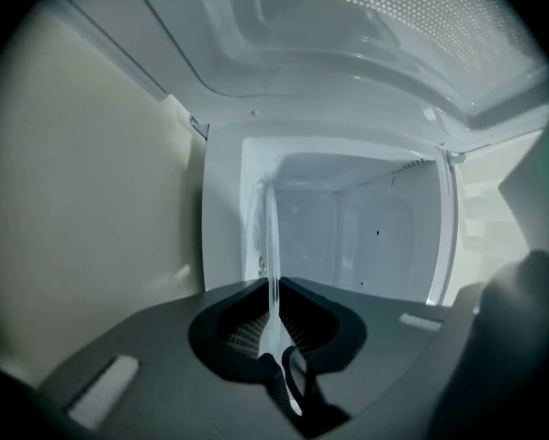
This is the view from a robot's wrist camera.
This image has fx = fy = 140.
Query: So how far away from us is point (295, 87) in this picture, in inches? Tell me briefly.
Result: Looks like 2.3 inches.
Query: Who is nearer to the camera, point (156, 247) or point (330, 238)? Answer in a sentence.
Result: It looks like point (156, 247) is nearer.
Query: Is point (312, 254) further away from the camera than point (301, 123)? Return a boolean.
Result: true
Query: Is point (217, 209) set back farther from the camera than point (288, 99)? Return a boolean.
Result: true
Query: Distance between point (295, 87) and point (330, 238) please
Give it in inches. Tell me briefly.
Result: Somewhere around 11.9 inches.
